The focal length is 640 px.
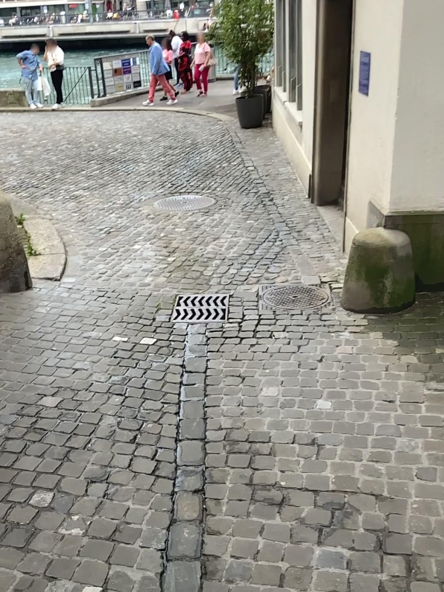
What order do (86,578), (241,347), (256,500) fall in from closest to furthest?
(86,578) < (256,500) < (241,347)

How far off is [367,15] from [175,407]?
123 inches

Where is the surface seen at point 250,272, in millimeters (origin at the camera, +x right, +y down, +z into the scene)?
(224, -180, 4990)

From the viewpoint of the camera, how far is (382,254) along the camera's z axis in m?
4.04

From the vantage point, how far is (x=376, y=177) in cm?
455

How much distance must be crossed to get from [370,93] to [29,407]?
316 cm

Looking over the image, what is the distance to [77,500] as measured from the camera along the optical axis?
243 centimetres

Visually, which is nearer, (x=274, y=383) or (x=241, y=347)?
(x=274, y=383)

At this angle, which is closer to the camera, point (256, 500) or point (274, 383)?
point (256, 500)

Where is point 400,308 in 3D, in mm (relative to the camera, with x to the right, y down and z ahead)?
(1123, 81, 4053)

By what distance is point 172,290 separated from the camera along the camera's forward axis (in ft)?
15.3

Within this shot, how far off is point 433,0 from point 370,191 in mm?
1368

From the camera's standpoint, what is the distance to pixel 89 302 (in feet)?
14.5

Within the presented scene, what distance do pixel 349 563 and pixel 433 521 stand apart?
1.21 ft

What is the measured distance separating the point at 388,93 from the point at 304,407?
221 cm

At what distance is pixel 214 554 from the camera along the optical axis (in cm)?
216

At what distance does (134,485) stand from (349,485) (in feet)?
2.77

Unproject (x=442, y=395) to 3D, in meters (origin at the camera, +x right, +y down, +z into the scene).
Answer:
(1.04, 0.47, 3.04)

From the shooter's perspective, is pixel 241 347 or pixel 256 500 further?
pixel 241 347

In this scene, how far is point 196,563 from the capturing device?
213 centimetres

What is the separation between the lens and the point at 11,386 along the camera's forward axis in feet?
10.8

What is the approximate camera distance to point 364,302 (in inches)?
161

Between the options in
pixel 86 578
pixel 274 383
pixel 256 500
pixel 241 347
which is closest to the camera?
pixel 86 578
